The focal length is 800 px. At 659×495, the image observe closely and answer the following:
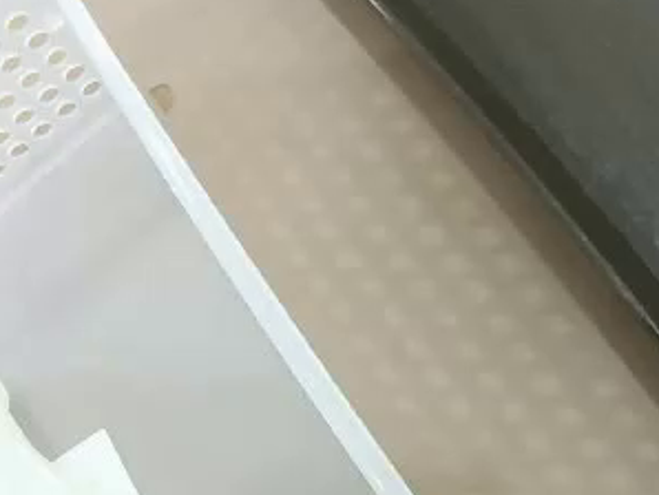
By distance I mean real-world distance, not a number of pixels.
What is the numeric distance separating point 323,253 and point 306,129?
0.045 m

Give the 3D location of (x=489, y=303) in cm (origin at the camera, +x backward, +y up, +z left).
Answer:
(-24.8, -1.7, -5.0)

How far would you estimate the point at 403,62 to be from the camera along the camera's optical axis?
275 millimetres

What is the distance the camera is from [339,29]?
11.16 inches

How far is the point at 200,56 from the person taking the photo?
0.964ft

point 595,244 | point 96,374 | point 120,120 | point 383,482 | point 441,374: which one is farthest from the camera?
point 120,120

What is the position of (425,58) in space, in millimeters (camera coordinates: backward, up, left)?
(-250, 61, -30)

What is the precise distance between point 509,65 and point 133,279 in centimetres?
14.9

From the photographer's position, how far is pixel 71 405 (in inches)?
10.69

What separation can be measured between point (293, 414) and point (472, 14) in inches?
5.90

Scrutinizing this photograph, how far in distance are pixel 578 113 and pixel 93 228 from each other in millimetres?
174

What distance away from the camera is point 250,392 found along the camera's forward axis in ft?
0.844

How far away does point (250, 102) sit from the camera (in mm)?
284

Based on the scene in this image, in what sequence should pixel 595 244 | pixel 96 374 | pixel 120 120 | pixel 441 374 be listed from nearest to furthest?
pixel 595 244 < pixel 441 374 < pixel 96 374 < pixel 120 120

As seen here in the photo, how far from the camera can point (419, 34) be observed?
25.7cm

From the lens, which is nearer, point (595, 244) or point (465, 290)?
point (595, 244)

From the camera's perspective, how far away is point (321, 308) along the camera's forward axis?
260mm

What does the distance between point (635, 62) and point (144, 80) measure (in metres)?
0.178

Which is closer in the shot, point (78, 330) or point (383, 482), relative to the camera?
point (383, 482)

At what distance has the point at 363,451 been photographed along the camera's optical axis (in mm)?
175

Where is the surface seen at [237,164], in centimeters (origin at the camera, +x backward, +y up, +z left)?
(-27.9, 2.9, 3.2)

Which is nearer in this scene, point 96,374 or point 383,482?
point 383,482

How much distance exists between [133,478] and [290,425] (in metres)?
0.059
